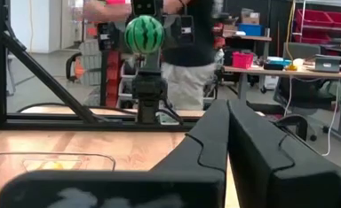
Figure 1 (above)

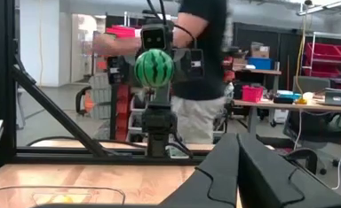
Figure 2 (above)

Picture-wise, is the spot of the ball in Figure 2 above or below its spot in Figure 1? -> Below
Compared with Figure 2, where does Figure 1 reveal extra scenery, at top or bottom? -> Bottom
